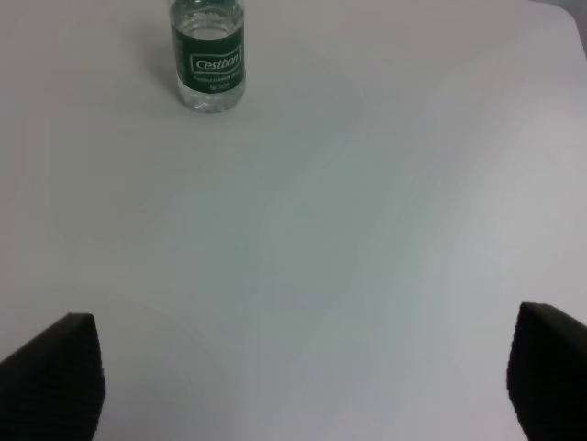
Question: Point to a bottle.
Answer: (209, 64)

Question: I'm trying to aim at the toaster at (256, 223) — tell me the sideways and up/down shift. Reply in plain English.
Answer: I can't see the toaster here.

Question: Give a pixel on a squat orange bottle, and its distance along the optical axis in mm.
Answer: I can't tell, because I don't see any squat orange bottle.

